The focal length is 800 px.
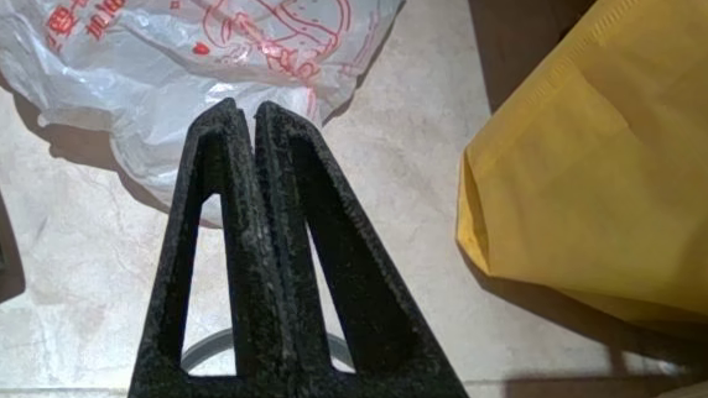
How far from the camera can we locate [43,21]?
0.591 metres

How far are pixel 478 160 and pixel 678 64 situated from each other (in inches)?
9.04

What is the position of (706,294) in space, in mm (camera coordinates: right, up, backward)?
(241, -66, -626)

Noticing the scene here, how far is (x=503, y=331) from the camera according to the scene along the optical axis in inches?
29.26

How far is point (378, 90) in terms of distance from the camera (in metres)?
0.805

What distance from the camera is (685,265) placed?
0.615m

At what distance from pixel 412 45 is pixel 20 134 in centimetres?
39.9

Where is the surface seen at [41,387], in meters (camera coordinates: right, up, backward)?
(-0.263, -0.161, -0.650)

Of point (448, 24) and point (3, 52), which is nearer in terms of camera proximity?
point (3, 52)

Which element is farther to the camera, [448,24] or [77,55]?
[448,24]

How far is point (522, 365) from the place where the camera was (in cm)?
73.6

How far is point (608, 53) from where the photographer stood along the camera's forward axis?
57.6cm

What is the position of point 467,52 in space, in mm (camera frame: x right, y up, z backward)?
(109, 148, -839)

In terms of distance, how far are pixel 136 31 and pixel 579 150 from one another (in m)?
0.349

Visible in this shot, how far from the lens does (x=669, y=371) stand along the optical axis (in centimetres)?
76.2

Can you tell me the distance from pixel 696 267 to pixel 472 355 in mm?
199

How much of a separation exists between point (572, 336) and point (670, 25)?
0.316 metres

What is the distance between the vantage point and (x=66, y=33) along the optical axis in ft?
1.959

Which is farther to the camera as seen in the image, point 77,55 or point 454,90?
point 454,90

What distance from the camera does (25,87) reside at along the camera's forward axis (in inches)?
25.34

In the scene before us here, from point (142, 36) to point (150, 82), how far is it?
39 mm
